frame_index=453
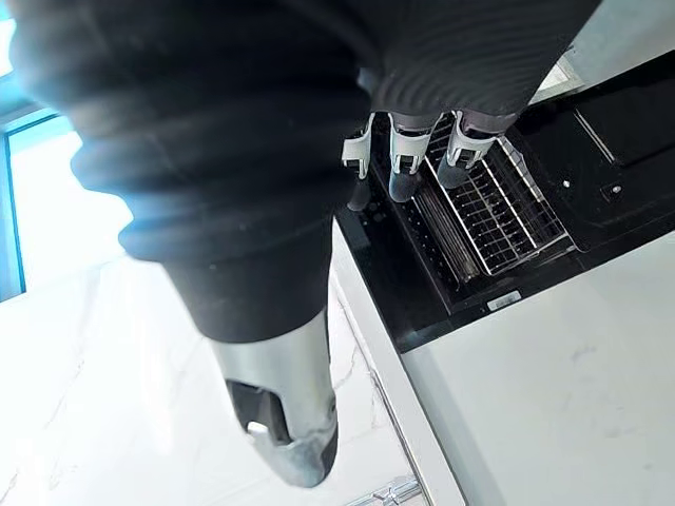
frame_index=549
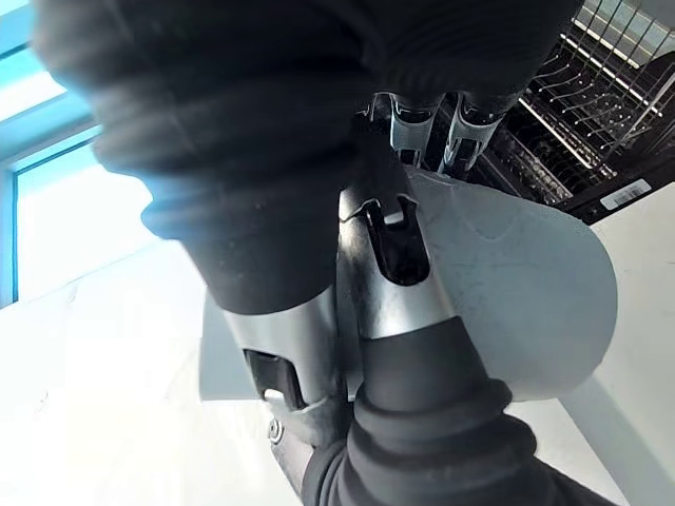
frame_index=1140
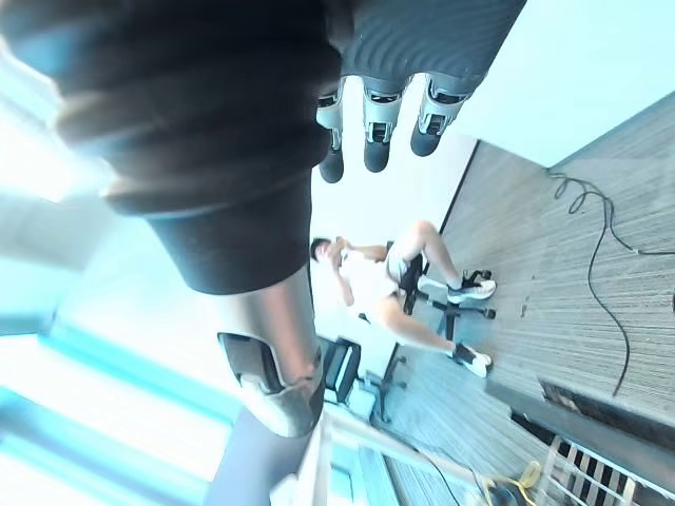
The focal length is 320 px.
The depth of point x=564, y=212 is 1507 millimetres.
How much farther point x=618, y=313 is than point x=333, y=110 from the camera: 834 millimetres.
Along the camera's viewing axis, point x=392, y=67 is 118 millimetres out.
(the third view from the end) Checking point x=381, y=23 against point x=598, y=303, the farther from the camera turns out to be point x=598, y=303.
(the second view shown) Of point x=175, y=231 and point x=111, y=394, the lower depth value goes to point x=175, y=231.
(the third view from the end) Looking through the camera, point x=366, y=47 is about 62 millimetres away.
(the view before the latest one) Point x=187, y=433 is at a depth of 525 millimetres.
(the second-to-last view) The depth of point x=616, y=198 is 383 millimetres.
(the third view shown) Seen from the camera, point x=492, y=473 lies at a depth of 1328 millimetres.
